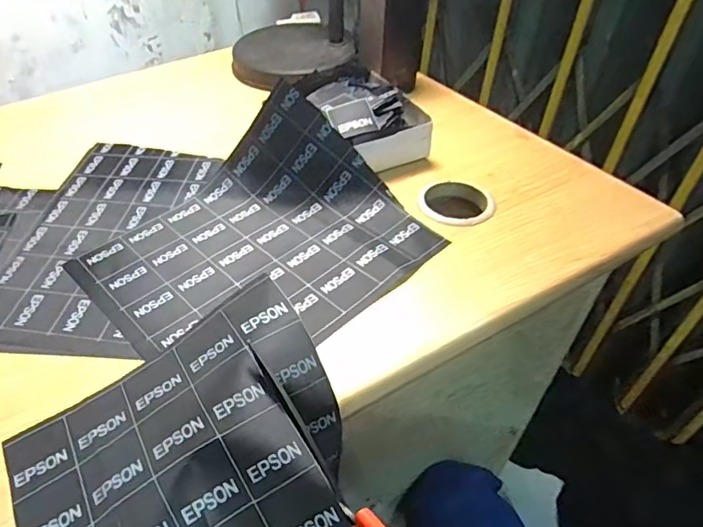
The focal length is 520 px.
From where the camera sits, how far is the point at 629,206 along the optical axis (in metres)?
0.486

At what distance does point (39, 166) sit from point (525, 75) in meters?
0.821

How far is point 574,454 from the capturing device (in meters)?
1.066

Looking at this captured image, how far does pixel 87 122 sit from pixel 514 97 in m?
0.748

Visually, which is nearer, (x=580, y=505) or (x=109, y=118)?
(x=109, y=118)

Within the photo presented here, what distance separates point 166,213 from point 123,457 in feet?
0.807

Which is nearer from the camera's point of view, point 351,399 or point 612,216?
point 351,399

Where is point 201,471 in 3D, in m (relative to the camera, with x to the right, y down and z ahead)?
(-0.083, 0.114, 0.271)

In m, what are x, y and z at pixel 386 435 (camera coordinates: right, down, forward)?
(0.029, 0.156, 0.470)

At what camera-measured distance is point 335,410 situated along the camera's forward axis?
33.1 cm

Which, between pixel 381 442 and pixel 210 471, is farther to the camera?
pixel 381 442

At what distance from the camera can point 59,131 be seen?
0.577 m

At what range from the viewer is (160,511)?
25.5cm

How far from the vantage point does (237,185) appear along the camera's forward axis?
0.485 meters

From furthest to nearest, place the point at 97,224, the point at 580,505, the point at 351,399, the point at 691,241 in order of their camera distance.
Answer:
the point at 580,505
the point at 691,241
the point at 97,224
the point at 351,399

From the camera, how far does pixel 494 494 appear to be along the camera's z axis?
1.951ft

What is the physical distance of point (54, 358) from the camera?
34.1 cm

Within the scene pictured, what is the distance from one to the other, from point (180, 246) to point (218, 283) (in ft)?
0.191

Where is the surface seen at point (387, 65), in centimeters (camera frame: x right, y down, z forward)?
(3.7, -22.0, 59.8)

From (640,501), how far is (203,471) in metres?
1.026

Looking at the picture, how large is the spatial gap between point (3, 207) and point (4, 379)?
21.1 centimetres

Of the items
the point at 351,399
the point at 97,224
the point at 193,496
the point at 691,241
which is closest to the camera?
the point at 193,496

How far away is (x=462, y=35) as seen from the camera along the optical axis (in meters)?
1.010
